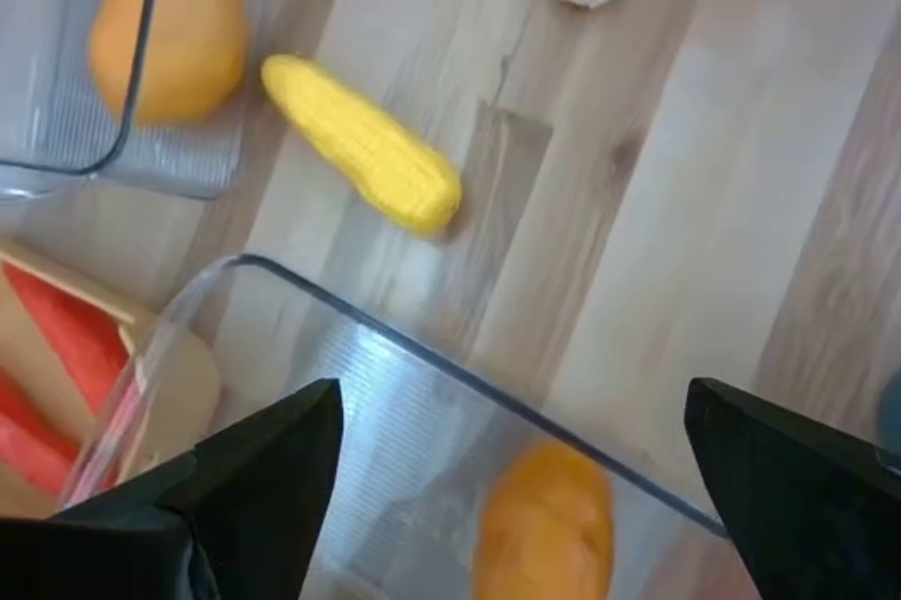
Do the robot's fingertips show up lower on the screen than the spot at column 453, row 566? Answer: No.
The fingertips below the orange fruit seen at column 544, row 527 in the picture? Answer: No.
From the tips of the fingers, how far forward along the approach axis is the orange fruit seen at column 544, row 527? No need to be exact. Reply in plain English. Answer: Moving straight along its axis, the tool tip reaches the level of the orange fruit seen at column 544, row 527 after 0.07m.
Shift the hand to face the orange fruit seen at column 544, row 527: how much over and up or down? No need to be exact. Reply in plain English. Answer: You point straight at the orange fruit seen at column 544, row 527 after moving 0.02m right and 0.10m down.
